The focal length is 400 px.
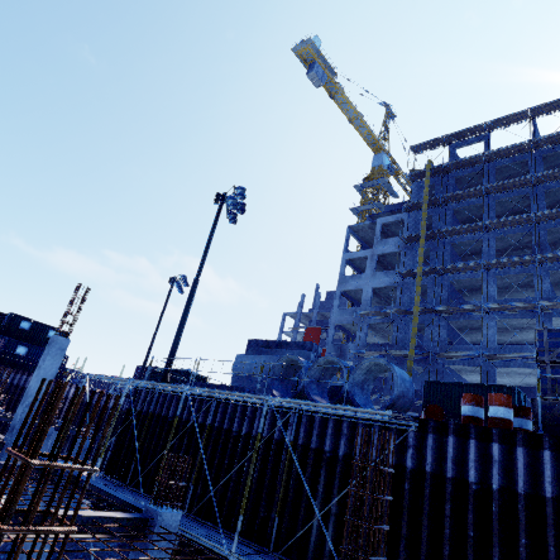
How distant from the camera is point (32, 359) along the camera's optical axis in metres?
40.4

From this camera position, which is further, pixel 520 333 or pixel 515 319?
pixel 520 333

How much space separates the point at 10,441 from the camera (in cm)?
1550

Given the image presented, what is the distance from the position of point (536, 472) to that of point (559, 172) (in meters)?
33.7

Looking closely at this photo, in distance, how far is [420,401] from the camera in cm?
3347

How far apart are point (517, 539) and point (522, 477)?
46.4 inches

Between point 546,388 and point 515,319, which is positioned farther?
point 515,319

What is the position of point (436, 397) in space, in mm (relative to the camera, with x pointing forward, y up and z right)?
(28931, -8340, 11214)

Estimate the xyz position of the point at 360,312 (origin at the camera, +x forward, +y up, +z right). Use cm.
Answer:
(4022, -321, 809)

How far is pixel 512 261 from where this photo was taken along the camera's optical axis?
33.2 meters

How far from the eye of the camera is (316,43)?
53.4 meters

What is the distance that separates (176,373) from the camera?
110 ft

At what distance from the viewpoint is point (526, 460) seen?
8.79 m

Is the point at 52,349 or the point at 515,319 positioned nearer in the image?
the point at 52,349

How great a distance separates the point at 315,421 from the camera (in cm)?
1260

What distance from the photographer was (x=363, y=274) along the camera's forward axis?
4426 centimetres

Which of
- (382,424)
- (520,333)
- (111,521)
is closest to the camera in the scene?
(111,521)

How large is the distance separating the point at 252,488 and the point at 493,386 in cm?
2033

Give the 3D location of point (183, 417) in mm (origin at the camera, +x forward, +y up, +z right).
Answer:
(16535, -5504, -3840)

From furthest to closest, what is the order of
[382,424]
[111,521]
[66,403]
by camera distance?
[66,403]
[382,424]
[111,521]

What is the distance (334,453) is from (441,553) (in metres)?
3.55

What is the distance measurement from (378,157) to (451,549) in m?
65.1

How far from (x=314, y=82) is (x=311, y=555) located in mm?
56630
